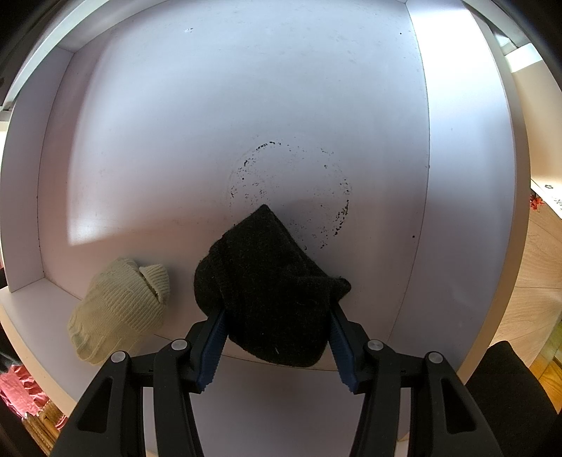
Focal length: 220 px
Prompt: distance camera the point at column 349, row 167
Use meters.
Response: about 0.111 meters

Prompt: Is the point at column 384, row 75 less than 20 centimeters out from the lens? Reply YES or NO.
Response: YES

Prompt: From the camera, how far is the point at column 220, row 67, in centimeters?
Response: about 9.9 centimeters

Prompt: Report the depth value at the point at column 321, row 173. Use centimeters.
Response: about 11.3 centimeters

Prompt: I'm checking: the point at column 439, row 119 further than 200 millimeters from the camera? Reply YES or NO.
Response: NO

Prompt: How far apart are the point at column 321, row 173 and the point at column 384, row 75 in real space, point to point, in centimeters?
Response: about 8.3 centimeters

